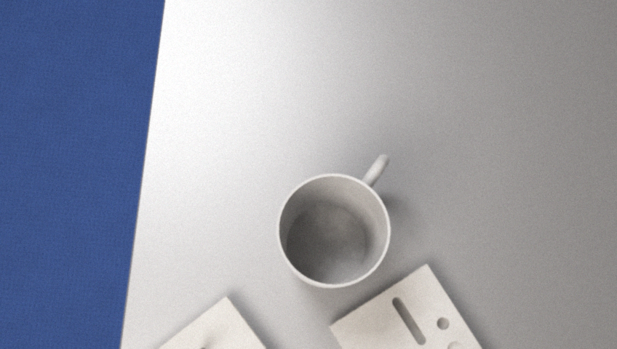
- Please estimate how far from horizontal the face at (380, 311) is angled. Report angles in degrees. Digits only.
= 0
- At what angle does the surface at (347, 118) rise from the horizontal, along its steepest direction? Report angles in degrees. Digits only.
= 0
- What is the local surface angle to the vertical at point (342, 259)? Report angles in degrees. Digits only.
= 90
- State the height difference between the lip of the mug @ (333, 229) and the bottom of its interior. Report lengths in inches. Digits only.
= 4
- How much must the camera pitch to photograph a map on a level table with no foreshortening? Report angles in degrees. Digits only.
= 11
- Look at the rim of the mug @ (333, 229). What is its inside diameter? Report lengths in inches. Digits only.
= 3
